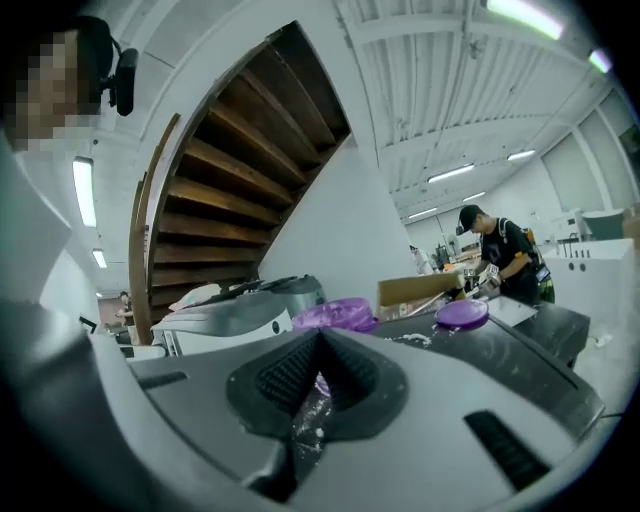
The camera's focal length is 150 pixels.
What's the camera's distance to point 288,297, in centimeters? 107.5 centimeters
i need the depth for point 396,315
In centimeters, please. 79.9 centimeters
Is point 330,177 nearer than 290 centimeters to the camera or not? yes
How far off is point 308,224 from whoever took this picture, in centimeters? 165.1 centimeters
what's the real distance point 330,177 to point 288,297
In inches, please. 51.7 inches
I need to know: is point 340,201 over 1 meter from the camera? yes
